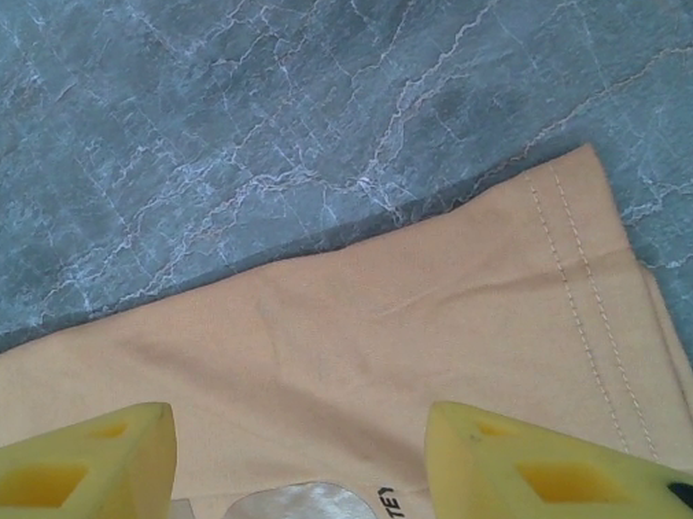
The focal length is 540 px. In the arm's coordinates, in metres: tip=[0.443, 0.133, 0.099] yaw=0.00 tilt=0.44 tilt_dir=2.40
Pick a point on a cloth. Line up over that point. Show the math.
Cloth: at (513, 304)
Going straight down, the gripper lands at: (382, 299)
Gap right in the image: about 0.039 m
Gap up in the image: about 0.002 m
Image right, in the arm's axes = (cos(yaw), sin(yaw)) = (cos(0.00), sin(0.00)) = (1.000, 0.000)
Image up, in the arm's axes = (-sin(yaw), cos(yaw)) = (0.000, 1.000)
Move = gap right * image right + gap up * image up = 0.039 * (1.000, 0.000) + 0.002 * (0.000, 1.000) = (0.039, 0.002) m
Target = tip + move = (0.443, 0.133) + (0.039, 0.002) = (0.482, 0.135) m
Length of the move = sqrt(0.039^2 + 0.002^2) = 0.039 m
Already lined up (within 0.02 m)? 0.039 >= 0.02, so no
